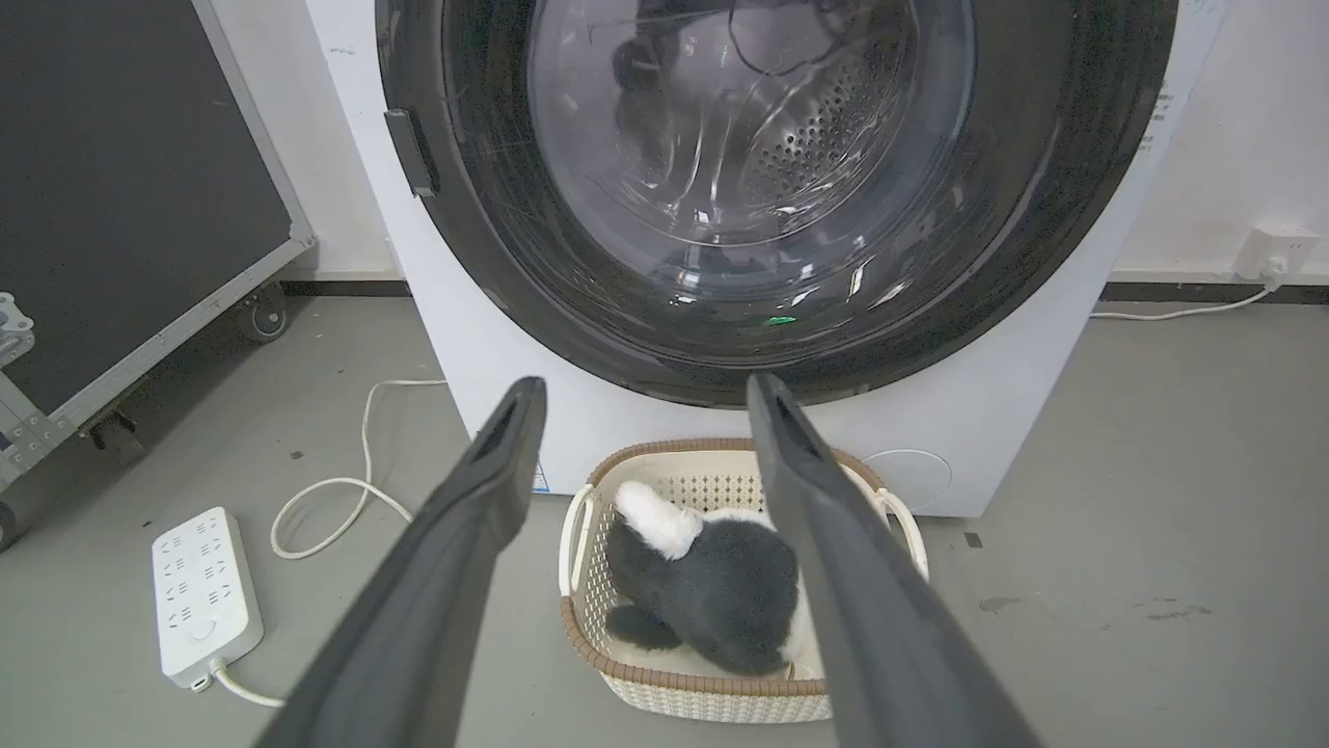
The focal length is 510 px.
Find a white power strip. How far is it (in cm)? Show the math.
Position in the image: (210, 624)
Edges: (157, 611), (252, 588)
Span in pixels = √((252 - 157)² + (611 - 588)²) = 98 px
Physical span ≈ 11.4 cm
Distance = focal length × physical span / span in pixels = 510 × 11.4 / 98 = 59.3 cm
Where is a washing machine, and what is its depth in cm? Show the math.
Position in the image: (712, 190)
Edges: (398, 258), (1114, 258)
Span in pixels = 1114 - 398 = 716 px
Physical span ≈ 59.4 cm
Distance = focal length × physical span / span in pixels = 510 × 59.4 / 716 = 42.3 cm
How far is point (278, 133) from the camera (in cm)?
98.0
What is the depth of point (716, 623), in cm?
44.8
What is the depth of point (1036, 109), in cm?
29.5
